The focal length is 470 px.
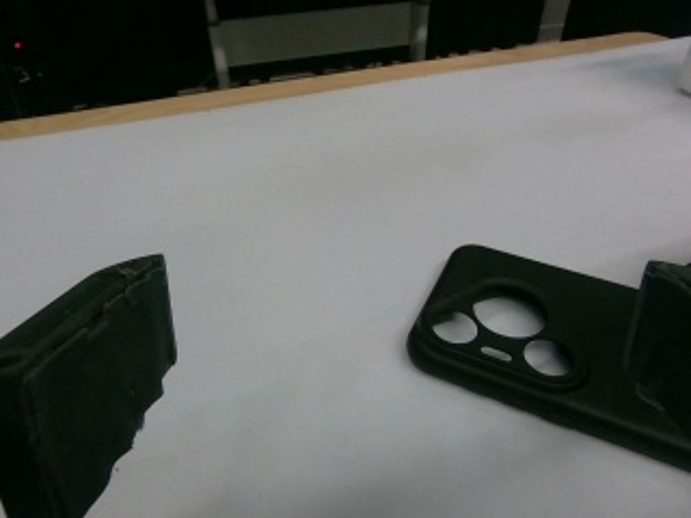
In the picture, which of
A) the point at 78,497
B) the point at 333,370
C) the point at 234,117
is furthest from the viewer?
the point at 234,117

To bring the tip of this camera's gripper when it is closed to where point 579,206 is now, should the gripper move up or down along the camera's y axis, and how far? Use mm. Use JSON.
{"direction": "up", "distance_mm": 38}

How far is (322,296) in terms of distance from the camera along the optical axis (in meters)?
0.215

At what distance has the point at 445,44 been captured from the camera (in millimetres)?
2330

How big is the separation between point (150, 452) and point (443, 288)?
0.128 metres

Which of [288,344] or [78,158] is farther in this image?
[78,158]

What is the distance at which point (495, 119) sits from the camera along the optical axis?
14.22 inches

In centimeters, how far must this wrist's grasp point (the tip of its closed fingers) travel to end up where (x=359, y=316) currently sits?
9.4

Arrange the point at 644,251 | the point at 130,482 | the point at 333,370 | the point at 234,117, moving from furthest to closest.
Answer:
the point at 234,117 → the point at 644,251 → the point at 333,370 → the point at 130,482

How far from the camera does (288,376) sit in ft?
0.596

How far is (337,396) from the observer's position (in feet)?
0.573

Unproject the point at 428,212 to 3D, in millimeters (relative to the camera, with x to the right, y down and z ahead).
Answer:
(47, -26, 265)

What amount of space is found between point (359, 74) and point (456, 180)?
10.36 inches

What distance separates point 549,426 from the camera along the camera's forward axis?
0.534 feet

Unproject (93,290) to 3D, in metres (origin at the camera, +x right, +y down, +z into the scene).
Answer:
(-0.041, 0.005, 0.077)

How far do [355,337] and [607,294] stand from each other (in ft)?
0.358

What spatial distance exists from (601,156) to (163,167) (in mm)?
295

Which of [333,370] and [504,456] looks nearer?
[504,456]

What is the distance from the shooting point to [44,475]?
0.200 ft

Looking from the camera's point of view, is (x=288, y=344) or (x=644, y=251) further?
(x=644, y=251)

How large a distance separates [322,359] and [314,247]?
2.85 inches

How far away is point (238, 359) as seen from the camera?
18.9cm

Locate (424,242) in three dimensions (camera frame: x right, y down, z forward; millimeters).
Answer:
(41, -8, 244)

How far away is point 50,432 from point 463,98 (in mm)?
395

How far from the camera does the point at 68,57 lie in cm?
163.7

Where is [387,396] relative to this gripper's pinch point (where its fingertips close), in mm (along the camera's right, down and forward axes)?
(4, 43, 61)

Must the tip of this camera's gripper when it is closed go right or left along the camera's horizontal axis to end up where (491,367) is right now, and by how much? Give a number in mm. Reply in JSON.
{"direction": "right", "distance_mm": 41}
